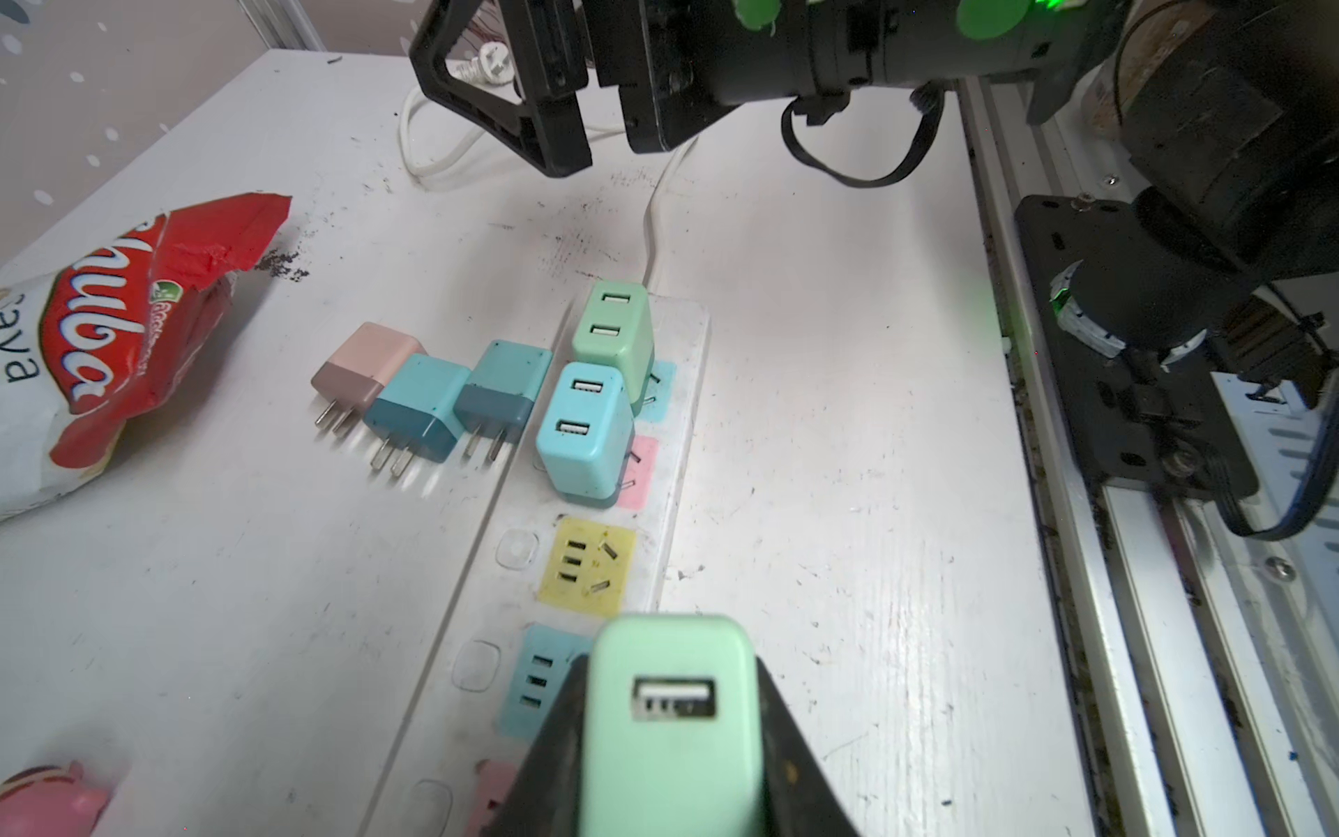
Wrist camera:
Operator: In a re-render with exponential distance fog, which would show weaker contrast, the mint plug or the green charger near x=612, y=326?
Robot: the green charger
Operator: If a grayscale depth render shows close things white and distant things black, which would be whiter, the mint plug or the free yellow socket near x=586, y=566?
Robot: the mint plug
